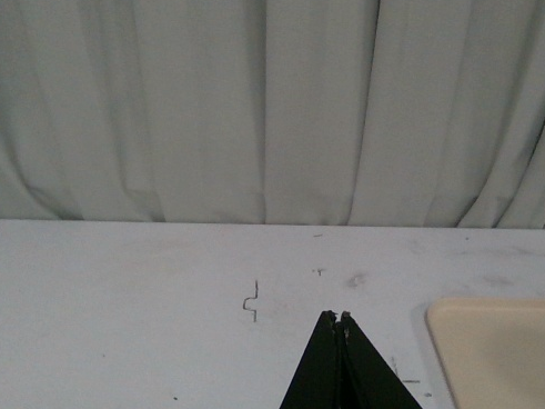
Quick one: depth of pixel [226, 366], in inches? Somewhere near 16.4 inches.
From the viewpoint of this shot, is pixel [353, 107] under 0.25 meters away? no
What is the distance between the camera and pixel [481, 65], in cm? I'd say 50.4 centimeters.
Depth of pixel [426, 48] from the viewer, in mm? Around 481 millimeters.
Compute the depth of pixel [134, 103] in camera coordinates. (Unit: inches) Maybe 21.1 inches.
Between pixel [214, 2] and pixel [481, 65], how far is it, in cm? That's roughly 30.5 centimeters.
